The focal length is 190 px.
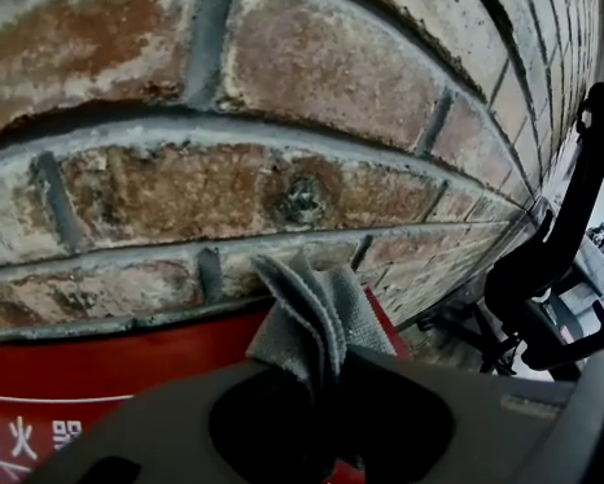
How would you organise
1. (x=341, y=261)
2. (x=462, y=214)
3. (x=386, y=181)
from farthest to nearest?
1. (x=462, y=214)
2. (x=341, y=261)
3. (x=386, y=181)

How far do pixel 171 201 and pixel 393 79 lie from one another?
0.112 meters

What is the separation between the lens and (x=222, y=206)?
8.6 cm

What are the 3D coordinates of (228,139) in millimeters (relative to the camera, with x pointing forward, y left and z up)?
(68, 28, 39)

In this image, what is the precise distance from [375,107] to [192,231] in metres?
0.104

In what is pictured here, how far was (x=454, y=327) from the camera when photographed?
0.687 metres

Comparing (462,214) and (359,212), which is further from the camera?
(462,214)

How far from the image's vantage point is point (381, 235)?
15.8cm

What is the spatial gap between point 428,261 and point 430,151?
21.8cm

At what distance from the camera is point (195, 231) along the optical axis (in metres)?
0.088

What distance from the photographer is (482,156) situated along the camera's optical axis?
0.139m

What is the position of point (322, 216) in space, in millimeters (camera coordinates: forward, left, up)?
(115, -12, 15)

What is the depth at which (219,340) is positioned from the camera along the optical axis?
0.320ft

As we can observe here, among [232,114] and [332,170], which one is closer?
[232,114]

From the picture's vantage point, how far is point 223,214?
8.9cm

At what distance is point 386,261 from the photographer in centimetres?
19.9

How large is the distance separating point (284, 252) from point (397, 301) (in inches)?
13.33
